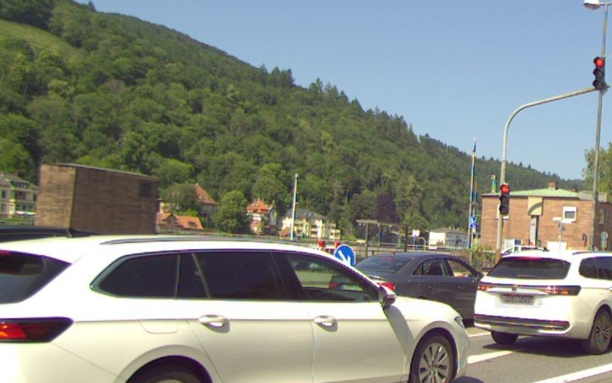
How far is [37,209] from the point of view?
82.9 m

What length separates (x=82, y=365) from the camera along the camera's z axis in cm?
470

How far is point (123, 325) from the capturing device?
4.93 meters

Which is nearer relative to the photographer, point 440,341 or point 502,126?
point 440,341

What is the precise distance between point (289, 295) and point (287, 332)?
0.93 ft

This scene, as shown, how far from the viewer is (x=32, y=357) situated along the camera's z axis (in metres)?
4.60

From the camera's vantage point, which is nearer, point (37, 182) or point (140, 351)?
point (140, 351)

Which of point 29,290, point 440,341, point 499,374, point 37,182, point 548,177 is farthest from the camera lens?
point 37,182

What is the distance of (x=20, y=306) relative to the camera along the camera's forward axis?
15.3 feet

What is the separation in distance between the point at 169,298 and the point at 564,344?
6947 millimetres

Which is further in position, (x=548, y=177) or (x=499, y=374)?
(x=548, y=177)

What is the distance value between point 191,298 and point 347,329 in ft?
4.75

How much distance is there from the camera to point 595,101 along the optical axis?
25.6 meters

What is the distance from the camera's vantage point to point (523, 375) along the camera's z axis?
26.0ft

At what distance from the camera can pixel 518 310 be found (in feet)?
32.7

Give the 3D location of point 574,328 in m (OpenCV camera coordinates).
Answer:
(3.74, 1.82, 9.84)

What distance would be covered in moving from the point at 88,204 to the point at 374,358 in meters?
82.2

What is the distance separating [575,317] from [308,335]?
5.38 m

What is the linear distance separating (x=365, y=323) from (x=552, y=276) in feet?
14.7

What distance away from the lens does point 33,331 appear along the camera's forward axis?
468 centimetres

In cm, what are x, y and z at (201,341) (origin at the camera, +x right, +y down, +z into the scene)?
(-70, 99, 526)

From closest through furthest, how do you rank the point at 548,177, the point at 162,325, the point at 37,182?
the point at 162,325, the point at 548,177, the point at 37,182

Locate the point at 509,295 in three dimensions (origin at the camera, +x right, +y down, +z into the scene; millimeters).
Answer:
(2863, 1410, 10146)
